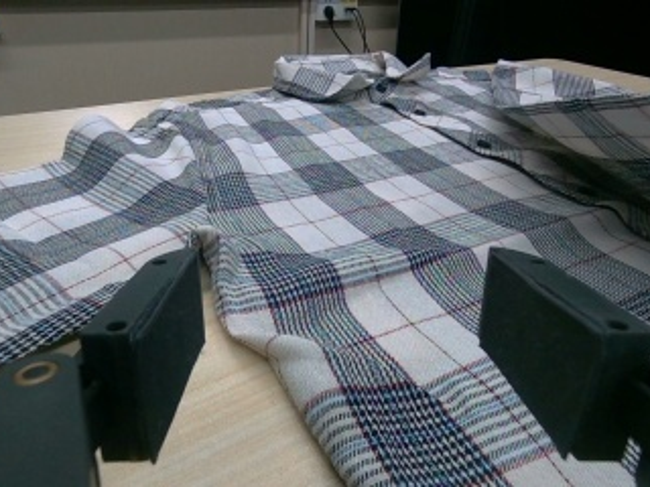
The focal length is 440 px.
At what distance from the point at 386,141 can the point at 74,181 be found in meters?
0.23

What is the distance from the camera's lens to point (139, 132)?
34.4cm

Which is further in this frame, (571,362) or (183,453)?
(183,453)

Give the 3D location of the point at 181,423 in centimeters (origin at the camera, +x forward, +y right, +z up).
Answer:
(14.2, -4.7, -5.9)

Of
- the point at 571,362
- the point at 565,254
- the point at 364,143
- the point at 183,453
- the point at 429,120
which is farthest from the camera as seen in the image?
the point at 429,120

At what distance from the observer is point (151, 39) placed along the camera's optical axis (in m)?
1.41

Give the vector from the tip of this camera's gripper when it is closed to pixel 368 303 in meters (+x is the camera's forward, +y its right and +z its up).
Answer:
(0.080, 0.014, -0.018)

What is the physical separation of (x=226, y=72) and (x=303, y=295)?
157.7cm

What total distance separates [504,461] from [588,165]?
22.0 centimetres

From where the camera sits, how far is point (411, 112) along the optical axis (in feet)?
1.35

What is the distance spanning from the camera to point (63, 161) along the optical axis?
30.0 cm

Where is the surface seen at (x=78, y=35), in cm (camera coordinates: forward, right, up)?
(130.7, -75.6, 63.8)

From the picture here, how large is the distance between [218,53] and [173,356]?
64.78 inches

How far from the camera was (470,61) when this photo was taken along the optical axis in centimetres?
154.9

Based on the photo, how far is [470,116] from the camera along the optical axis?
0.41m

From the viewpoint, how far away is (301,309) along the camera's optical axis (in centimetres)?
18.2

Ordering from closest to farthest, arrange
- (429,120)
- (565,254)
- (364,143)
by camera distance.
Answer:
1. (565,254)
2. (364,143)
3. (429,120)

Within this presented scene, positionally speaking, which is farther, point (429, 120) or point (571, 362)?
point (429, 120)

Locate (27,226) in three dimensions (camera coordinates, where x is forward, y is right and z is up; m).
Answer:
(0.230, -0.161, 0.009)

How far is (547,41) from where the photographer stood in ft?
4.50

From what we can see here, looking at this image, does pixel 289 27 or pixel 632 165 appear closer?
pixel 632 165

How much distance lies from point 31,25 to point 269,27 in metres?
0.75

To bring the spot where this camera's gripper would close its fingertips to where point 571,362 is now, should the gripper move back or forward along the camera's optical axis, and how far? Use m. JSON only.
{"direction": "back", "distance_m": 0.050}

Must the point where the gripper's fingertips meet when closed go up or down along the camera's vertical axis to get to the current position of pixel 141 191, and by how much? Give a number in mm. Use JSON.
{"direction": "up", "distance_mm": 39}

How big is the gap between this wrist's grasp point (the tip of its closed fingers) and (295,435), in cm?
6.2

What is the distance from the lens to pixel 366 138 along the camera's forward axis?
362 mm

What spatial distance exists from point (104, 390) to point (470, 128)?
368mm
